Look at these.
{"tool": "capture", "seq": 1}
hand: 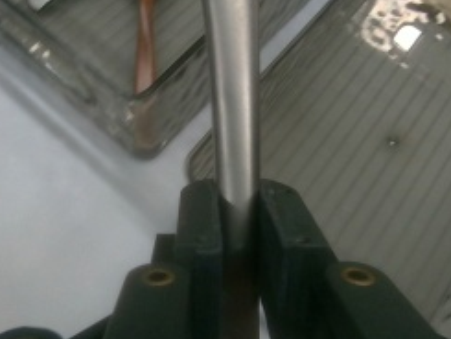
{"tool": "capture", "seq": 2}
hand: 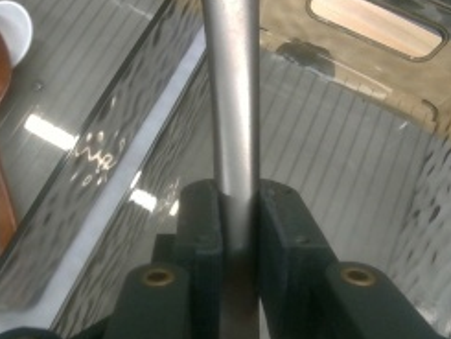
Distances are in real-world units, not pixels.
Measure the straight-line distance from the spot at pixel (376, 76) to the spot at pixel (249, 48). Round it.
23 cm.

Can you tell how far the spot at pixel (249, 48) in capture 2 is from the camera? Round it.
9 cm.

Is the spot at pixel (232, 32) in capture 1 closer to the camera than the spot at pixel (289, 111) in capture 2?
Yes.

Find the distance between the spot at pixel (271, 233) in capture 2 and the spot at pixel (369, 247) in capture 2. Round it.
19 cm.

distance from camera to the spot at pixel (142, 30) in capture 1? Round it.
26 cm.

